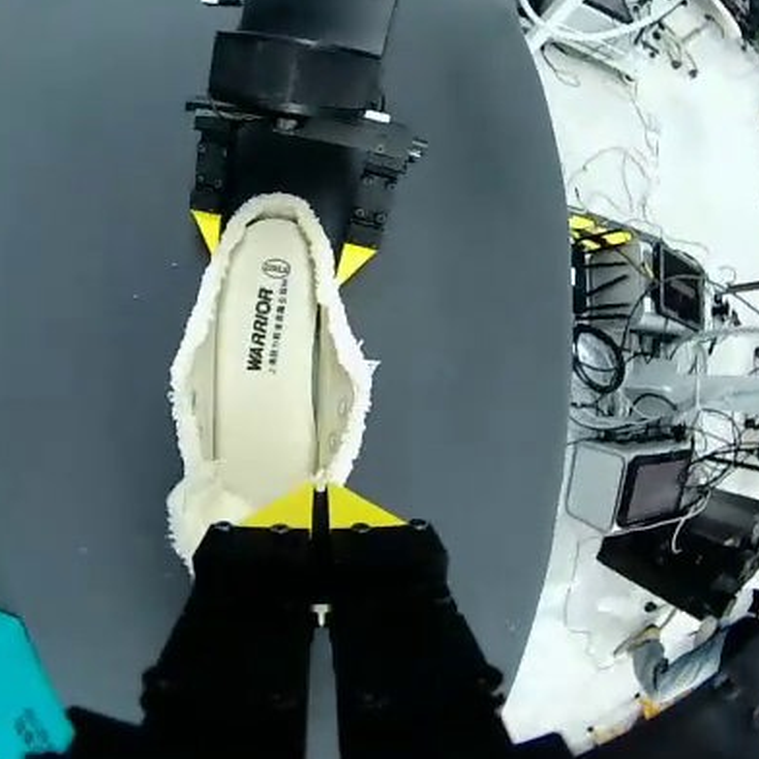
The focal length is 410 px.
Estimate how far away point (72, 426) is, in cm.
25.4
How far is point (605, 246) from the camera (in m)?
0.920
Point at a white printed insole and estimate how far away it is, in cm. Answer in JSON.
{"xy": [266, 314], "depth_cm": 24.7}
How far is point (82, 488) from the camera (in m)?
0.253
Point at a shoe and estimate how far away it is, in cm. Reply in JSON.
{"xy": [270, 378], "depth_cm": 24.8}
